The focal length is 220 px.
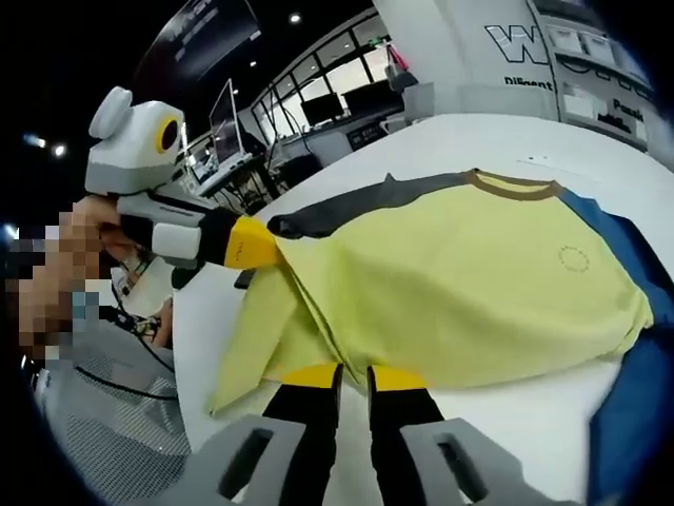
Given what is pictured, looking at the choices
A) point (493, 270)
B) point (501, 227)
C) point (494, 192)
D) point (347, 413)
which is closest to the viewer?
point (347, 413)

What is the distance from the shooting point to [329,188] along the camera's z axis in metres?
0.418

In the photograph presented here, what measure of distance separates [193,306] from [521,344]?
397 millimetres

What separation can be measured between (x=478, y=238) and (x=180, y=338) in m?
0.384

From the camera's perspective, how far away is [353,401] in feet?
0.387

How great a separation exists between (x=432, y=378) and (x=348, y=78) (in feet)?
13.744

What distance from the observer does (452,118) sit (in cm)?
66.5

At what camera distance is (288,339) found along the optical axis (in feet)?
0.508

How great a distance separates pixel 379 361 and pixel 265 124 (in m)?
6.321

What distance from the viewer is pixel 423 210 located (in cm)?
23.6

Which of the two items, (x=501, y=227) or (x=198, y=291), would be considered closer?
(x=501, y=227)

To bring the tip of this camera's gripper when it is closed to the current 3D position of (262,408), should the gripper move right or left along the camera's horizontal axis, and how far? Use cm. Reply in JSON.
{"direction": "left", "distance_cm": 7.6}

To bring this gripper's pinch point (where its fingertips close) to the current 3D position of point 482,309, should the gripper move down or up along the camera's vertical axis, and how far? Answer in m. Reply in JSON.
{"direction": "up", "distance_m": 0.025}

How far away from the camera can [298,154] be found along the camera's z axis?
7.754 ft

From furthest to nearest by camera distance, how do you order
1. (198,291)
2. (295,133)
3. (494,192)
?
(295,133) → (198,291) → (494,192)

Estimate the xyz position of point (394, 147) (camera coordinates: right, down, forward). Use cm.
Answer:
(11.5, -30.4, 51.1)

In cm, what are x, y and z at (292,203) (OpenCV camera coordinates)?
(-11.7, -12.3, 42.9)

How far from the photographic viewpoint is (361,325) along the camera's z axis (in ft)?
0.507

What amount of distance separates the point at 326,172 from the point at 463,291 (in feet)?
1.539

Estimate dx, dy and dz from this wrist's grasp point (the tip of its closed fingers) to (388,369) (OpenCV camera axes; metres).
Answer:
(0.008, -0.003, -0.028)

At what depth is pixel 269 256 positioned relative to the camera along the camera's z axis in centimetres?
13.9

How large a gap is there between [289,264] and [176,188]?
127mm

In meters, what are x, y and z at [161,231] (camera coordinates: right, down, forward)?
(-0.108, -0.019, 0.092)

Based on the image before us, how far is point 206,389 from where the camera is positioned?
0.522ft

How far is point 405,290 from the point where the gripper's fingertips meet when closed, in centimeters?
5.7

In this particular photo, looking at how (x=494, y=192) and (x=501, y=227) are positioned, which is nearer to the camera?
(x=501, y=227)
